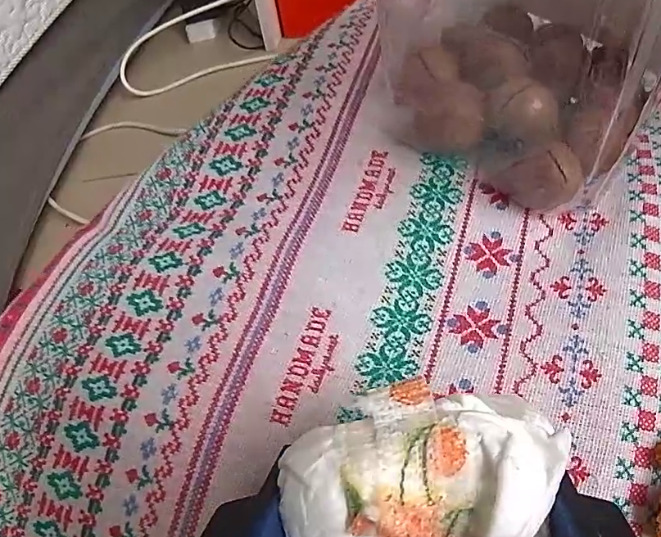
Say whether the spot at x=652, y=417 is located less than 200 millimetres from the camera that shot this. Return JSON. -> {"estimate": true}
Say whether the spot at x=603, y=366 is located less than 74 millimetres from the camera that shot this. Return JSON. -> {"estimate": false}
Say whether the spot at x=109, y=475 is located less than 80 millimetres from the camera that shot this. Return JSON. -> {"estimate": false}
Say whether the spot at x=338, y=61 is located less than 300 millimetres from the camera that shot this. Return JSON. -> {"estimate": true}
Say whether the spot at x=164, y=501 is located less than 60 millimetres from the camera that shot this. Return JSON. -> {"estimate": false}
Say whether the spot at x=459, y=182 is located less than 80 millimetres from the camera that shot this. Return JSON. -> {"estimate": false}
